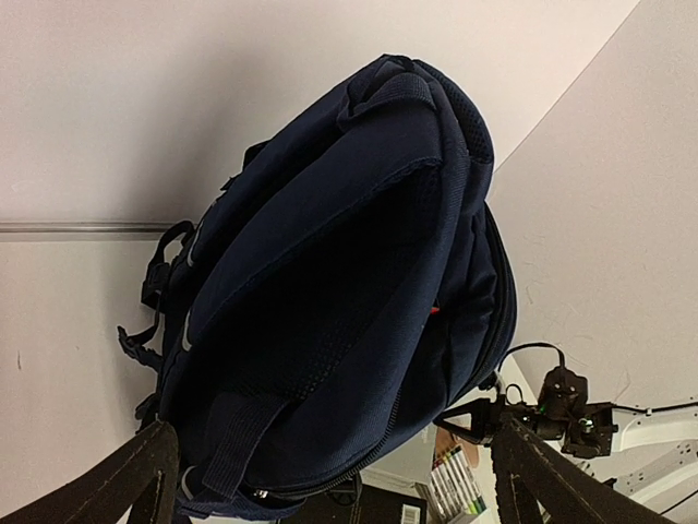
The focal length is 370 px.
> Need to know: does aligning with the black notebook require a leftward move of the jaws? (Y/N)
N
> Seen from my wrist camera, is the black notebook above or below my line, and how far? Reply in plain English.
In the tool frame, the up-or-down offset from the tool line to the black notebook is 0.401m down.
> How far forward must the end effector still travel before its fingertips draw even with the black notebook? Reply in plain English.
Measured along the approach axis, the fingertips are short of the black notebook by 0.172m.
